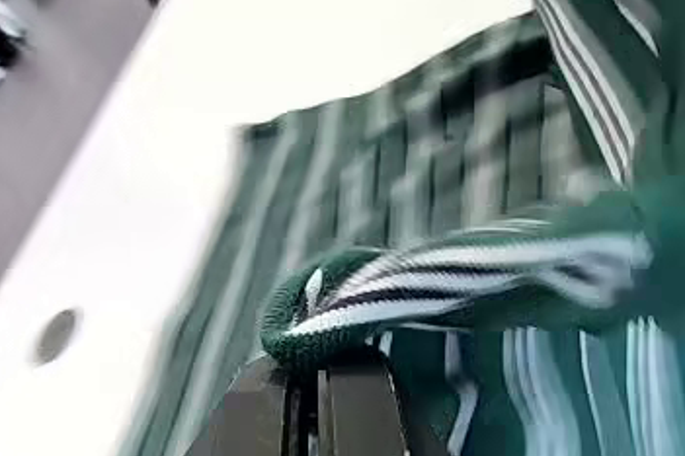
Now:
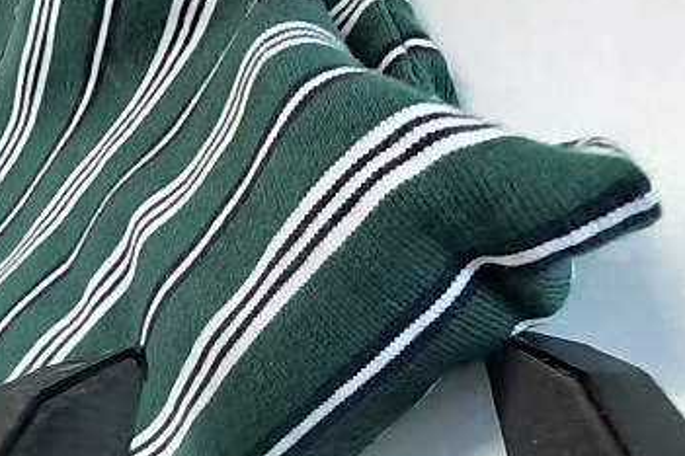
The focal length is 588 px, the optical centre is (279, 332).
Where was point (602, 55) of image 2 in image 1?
out of view
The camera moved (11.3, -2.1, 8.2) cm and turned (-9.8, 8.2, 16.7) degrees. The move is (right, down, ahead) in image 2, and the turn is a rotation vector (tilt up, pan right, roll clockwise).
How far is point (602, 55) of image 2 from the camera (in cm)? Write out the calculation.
In image 1: out of view, so can't triangulate
Estimated depth ≈ 10.6 cm
